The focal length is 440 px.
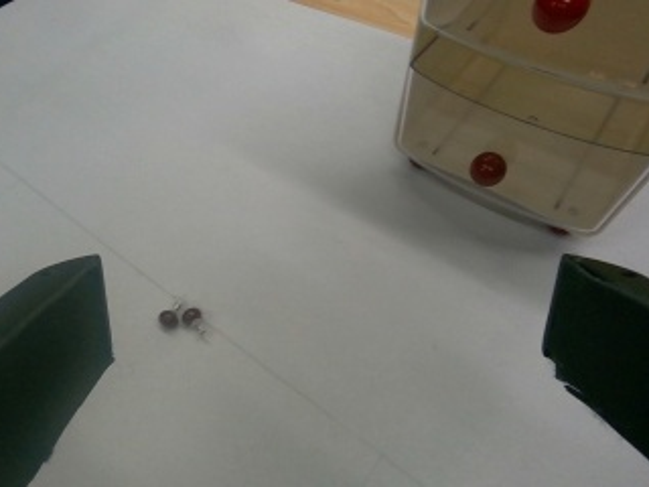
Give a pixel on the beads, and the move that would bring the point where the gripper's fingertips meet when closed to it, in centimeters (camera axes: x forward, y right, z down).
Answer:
[183,317], offset (12.5, -7.7, 3.4)

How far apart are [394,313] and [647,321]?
0.575 ft

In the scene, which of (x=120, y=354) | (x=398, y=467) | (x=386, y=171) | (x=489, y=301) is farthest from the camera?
(x=386, y=171)

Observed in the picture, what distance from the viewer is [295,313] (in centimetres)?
24.6

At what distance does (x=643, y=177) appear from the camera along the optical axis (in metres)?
0.212

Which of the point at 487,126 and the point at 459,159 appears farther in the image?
the point at 459,159

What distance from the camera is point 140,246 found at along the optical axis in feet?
0.887

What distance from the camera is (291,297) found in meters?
0.251

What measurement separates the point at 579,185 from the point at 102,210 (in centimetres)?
28.1

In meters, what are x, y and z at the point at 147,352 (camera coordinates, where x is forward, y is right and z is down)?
(0.232, -0.097, 0.059)

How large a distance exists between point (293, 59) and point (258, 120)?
0.260ft

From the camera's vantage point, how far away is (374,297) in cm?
25.2

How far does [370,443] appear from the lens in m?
0.209

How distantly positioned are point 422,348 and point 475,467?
58 millimetres

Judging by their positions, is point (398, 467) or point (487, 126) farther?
point (487, 126)

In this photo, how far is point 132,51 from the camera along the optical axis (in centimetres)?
38.8

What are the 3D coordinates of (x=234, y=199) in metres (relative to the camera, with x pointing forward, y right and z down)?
(0.291, -0.061, -0.029)

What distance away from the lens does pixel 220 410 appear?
21.6 cm
